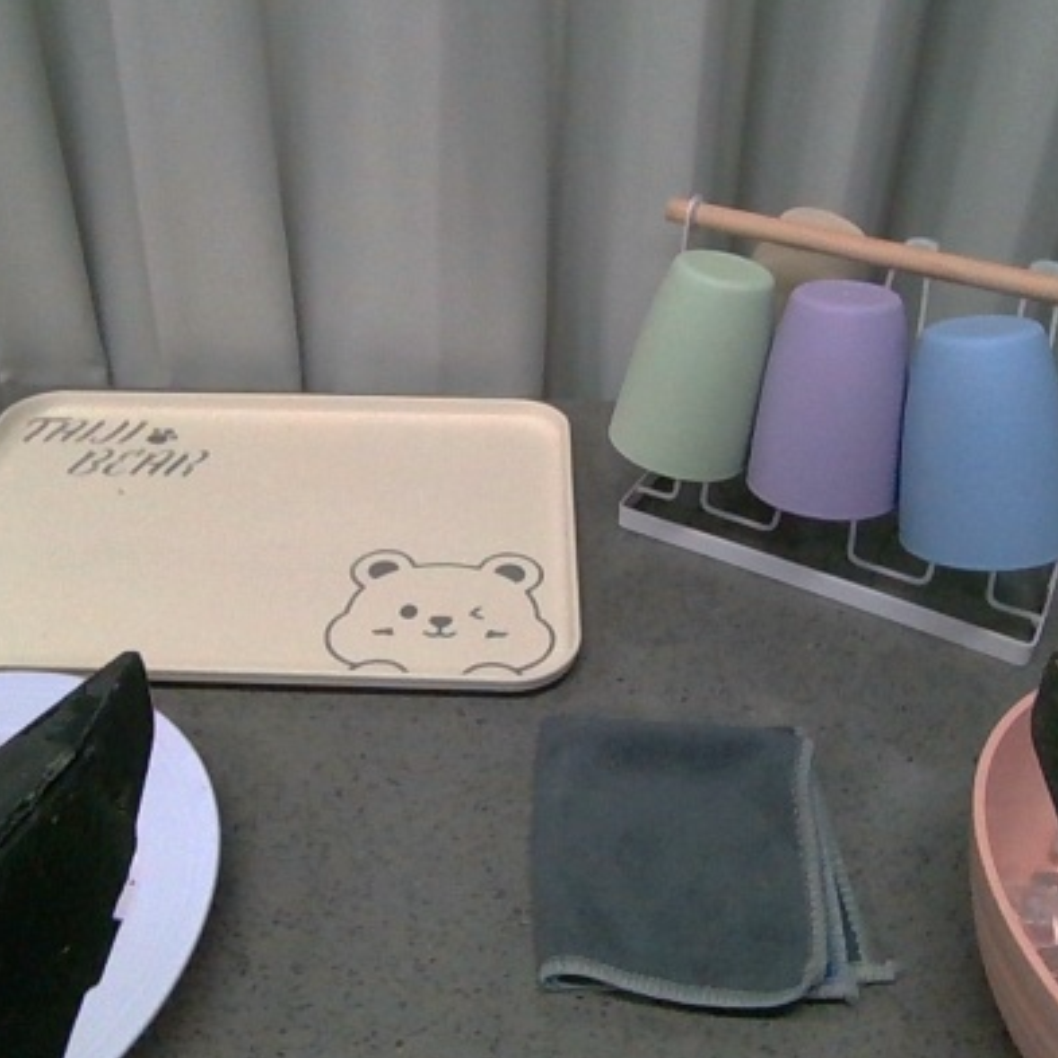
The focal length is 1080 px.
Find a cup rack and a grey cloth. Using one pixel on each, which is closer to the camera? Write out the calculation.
Cup rack: pixel (994, 615), depth: about 56.1 cm
Grey cloth: pixel (687, 876), depth: about 41.9 cm
Compare the depths: 41.9 < 56.1
Closer to the camera: grey cloth
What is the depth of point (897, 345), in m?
0.521
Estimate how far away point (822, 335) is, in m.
0.523
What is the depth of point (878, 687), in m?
0.524
